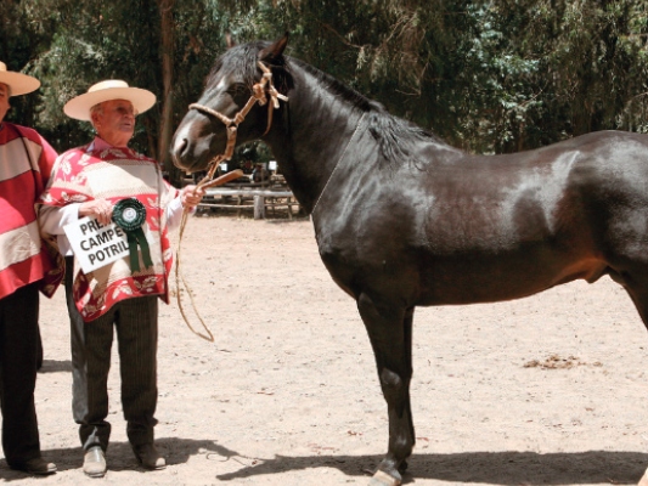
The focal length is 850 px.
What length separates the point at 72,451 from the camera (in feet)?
15.8

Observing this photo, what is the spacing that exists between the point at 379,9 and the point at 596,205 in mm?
16354

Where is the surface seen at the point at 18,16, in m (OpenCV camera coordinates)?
(-9.90, -7.36, 27.87)

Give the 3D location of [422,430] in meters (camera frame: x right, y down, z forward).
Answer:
(0.58, 1.11, 5.04)

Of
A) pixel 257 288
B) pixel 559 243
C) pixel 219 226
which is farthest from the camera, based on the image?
pixel 219 226

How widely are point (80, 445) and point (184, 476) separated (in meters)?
0.92

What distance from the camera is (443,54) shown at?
20530mm

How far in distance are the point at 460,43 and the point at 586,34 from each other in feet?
14.1

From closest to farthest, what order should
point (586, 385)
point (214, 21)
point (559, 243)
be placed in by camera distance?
1. point (559, 243)
2. point (586, 385)
3. point (214, 21)

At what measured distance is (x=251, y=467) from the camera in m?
4.45

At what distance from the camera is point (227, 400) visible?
580 centimetres

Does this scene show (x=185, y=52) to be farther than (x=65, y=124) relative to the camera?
No

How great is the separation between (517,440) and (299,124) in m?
2.15

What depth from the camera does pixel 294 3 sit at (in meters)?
19.7

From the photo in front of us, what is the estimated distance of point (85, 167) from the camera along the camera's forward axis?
172 inches

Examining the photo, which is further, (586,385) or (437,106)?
(437,106)

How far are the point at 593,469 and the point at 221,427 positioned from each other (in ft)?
7.19

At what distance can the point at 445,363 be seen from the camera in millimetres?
6648

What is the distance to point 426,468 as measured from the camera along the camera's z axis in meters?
4.41

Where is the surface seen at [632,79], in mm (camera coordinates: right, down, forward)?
(6461, -3421, 17731)

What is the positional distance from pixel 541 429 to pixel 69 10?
19.8m

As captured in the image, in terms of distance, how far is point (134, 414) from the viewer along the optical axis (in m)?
4.50

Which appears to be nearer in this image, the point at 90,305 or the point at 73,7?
the point at 90,305
